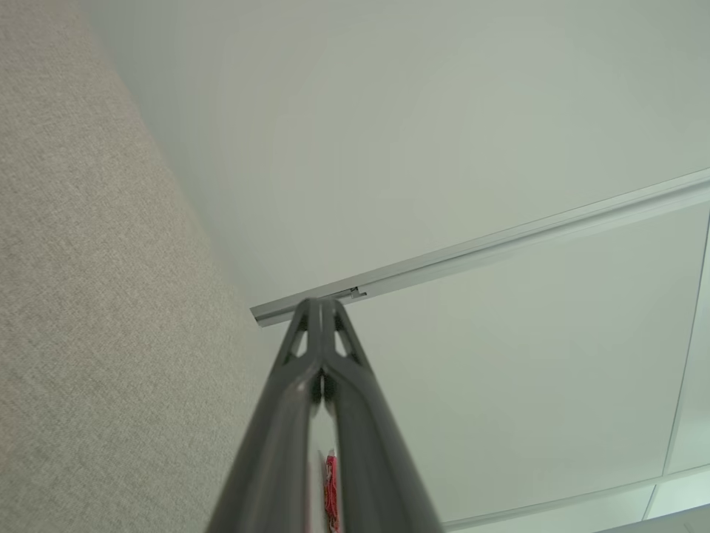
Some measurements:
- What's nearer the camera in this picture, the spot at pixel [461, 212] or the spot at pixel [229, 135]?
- Out of the spot at pixel [461, 212] and the spot at pixel [229, 135], closest to the camera is the spot at pixel [229, 135].
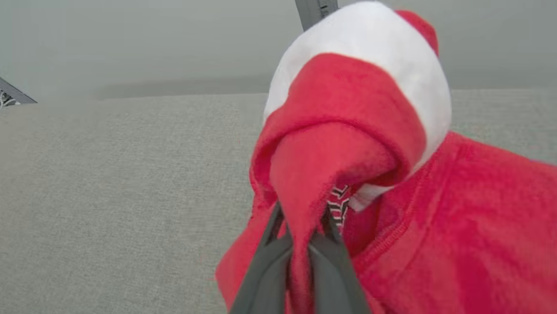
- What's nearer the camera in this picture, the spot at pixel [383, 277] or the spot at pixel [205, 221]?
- Out of the spot at pixel [383, 277] and the spot at pixel [205, 221], closest to the camera is the spot at pixel [383, 277].
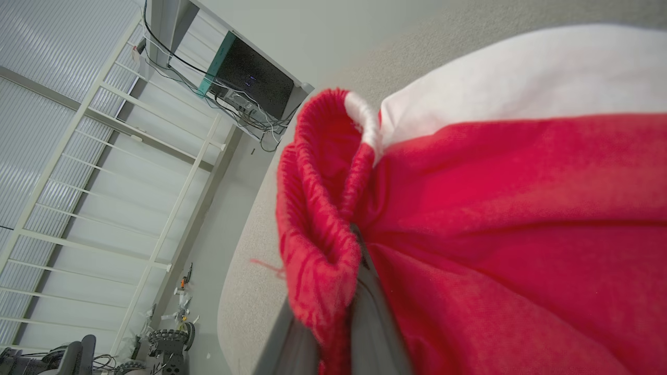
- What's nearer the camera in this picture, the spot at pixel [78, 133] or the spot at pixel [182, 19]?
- Out of the spot at pixel [78, 133] and the spot at pixel [182, 19], closest to the camera is the spot at pixel [182, 19].
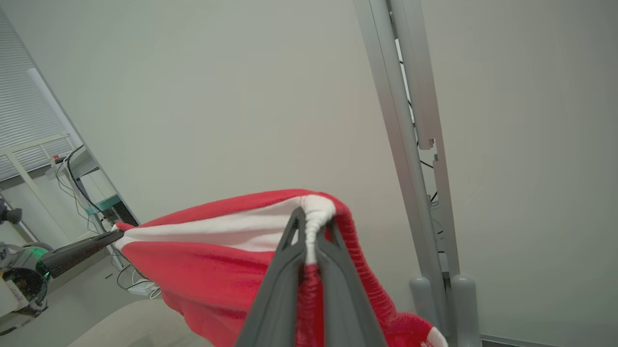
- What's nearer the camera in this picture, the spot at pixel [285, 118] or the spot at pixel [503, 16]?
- Out of the spot at pixel [285, 118] and the spot at pixel [503, 16], closest to the camera is the spot at pixel [503, 16].
